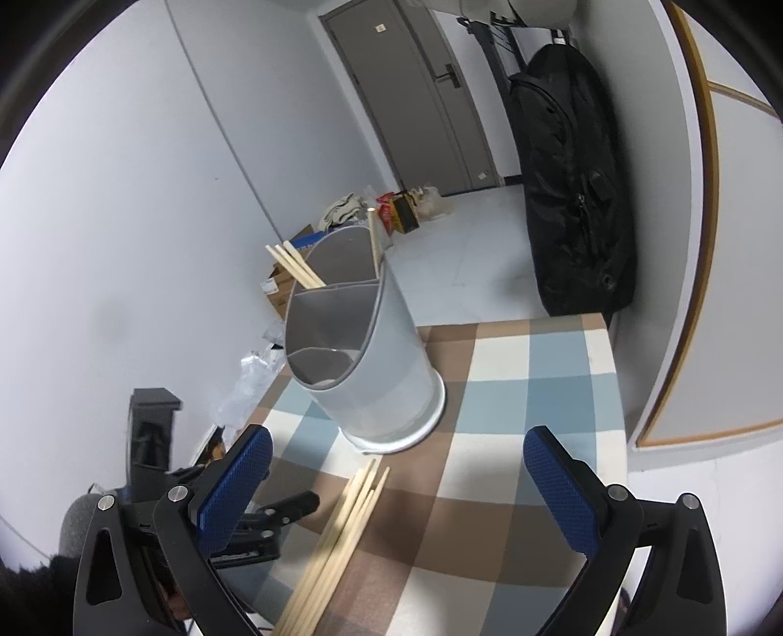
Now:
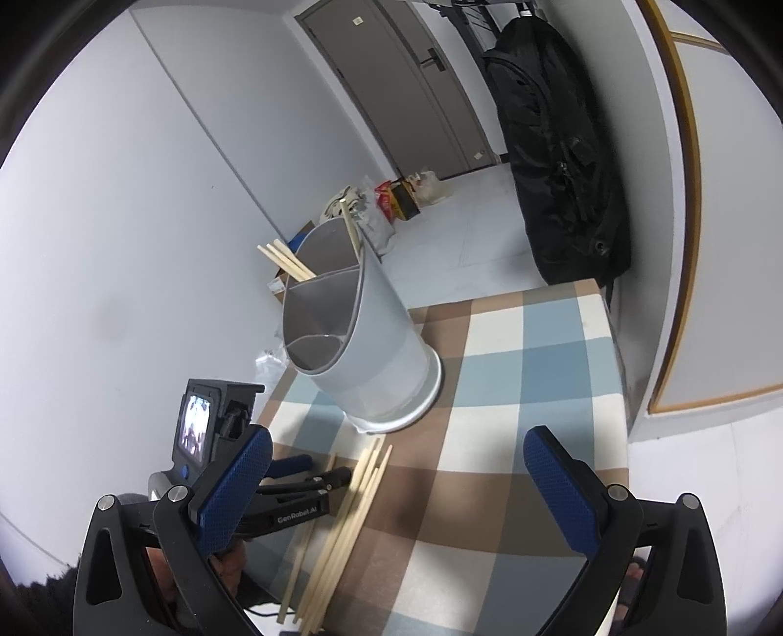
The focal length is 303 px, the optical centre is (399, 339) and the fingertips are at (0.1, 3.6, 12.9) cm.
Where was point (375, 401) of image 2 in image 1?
[376, 421]
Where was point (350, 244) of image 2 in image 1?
[370, 256]
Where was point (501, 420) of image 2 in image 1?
[504, 449]
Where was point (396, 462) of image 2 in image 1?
[393, 485]
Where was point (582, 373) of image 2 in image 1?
[586, 407]
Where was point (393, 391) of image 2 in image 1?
[397, 413]
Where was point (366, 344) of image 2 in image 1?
[378, 362]
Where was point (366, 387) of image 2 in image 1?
[371, 406]
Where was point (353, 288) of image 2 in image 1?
[369, 303]
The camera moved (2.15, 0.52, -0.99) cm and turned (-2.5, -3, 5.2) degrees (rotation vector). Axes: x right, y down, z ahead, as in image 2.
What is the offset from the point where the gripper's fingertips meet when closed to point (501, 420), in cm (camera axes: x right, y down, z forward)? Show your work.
Same point in image 1: (504, 449)
Lens distortion: too large to triangulate
Estimated depth ≈ 23.6 cm
Right of the camera ≈ 8.5 cm
Down from the camera ≈ 6.7 cm
From the fingertips = (right, down, depth) - fingertips = (8.5, 6.7, 23.6) - (0.1, 3.6, 12.9) = (8.4, 3.1, 10.7) cm
Between the fingers? no
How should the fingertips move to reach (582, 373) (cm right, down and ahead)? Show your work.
Same point in image 1: (586, 407)
Lens distortion: too large to triangulate
Estimated depth ≈ 22.4 cm
Right of the camera ≈ 15.6 cm
Down from the camera ≈ 2.8 cm
From the fingertips = (right, down, depth) - fingertips = (15.6, 2.8, 22.4) - (0.1, 3.6, 12.9) = (15.5, -0.8, 9.5) cm
Between the fingers? no
